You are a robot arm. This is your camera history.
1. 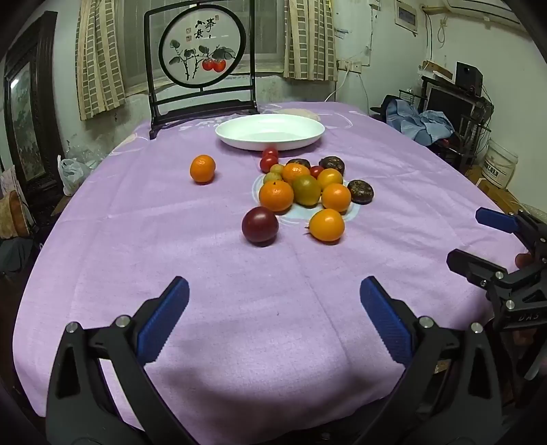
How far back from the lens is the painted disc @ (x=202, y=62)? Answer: About 49.5 centimeters
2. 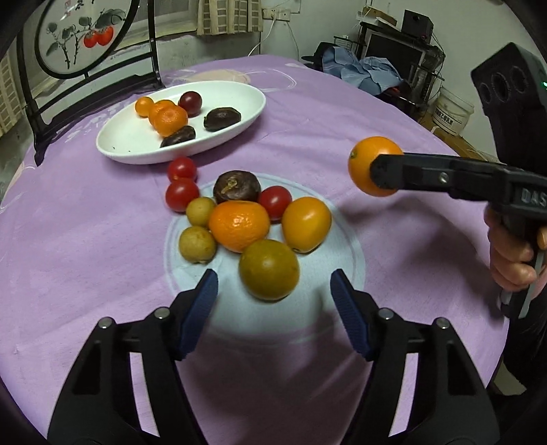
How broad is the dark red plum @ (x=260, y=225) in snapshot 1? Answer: About 3.9 centimeters
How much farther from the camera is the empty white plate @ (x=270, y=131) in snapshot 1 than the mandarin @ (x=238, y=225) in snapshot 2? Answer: 37.7 centimeters
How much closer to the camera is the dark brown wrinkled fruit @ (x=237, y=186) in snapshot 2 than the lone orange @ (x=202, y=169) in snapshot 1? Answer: 13.3 centimeters
